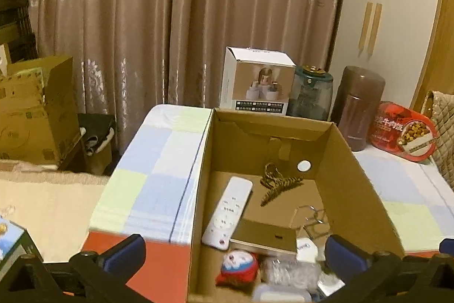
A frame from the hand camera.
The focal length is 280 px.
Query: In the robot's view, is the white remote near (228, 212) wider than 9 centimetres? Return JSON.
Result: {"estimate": false}
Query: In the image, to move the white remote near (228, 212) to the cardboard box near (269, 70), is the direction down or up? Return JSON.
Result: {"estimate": "up"}
